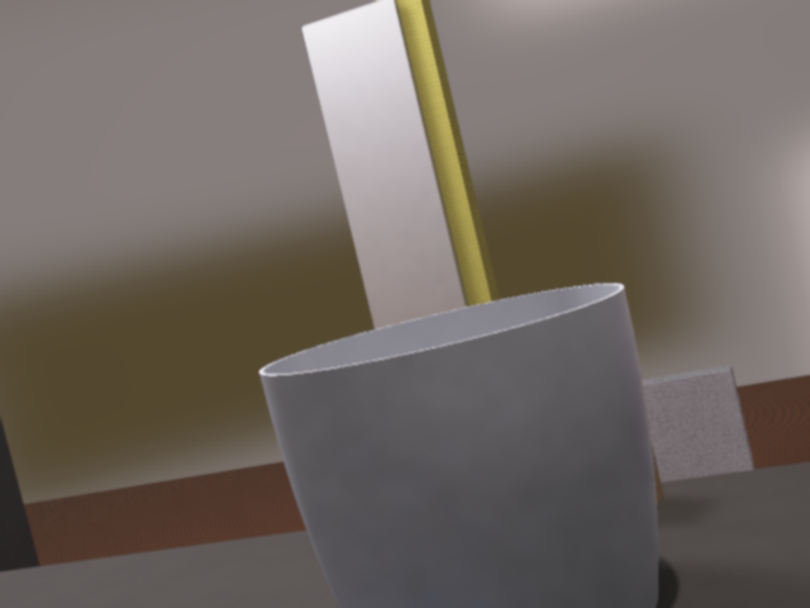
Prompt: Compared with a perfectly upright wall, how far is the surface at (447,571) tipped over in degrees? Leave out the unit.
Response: 8

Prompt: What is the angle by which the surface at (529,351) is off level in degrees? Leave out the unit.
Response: 89

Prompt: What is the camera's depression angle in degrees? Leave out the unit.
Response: 3

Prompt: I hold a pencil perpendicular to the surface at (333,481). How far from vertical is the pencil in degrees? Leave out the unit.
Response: 86

